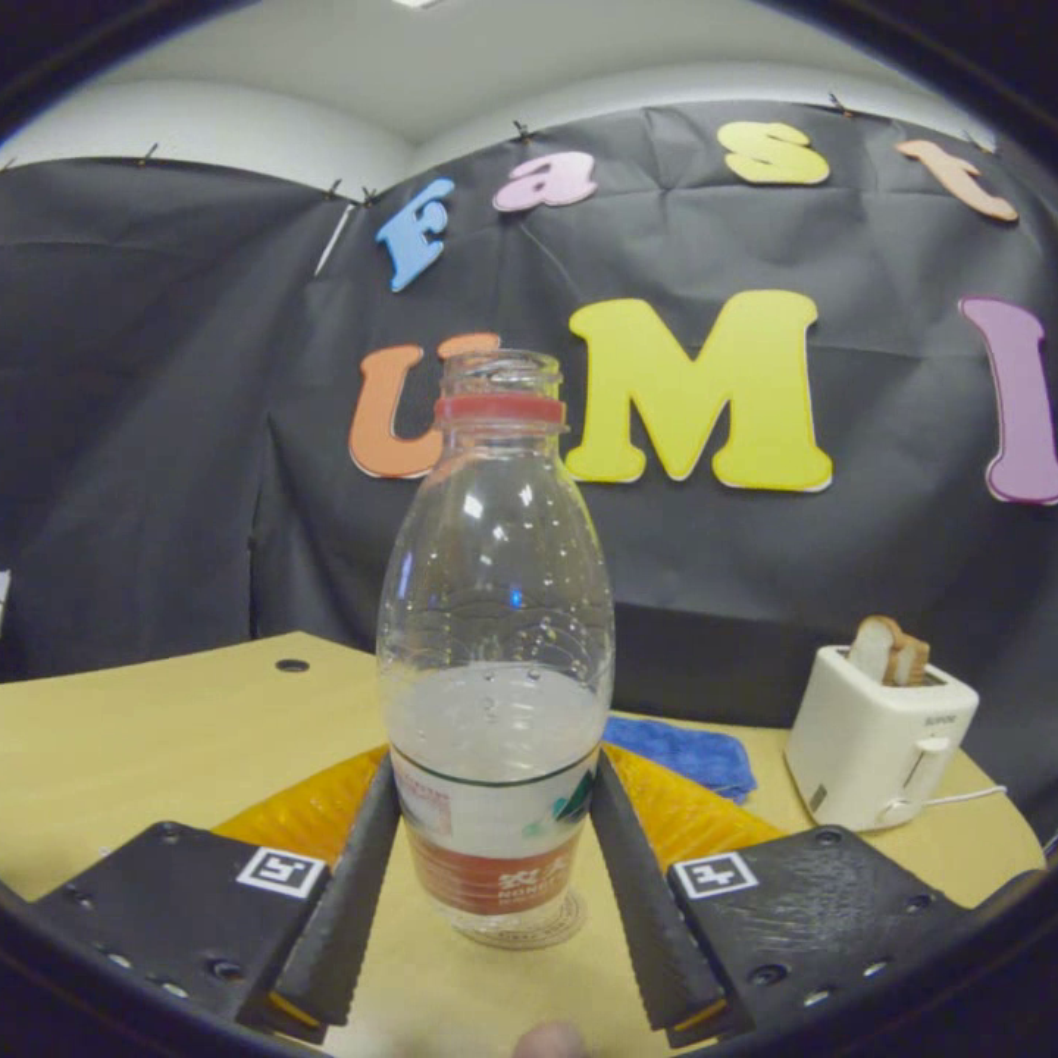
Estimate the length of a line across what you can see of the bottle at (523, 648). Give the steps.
Physical span ~ 5.5 cm
Opposite edges: (376, 648), (613, 648)
Span in the image = 613 - 376 = 237 px
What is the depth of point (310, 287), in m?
1.131
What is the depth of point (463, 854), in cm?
10.0
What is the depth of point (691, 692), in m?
0.558
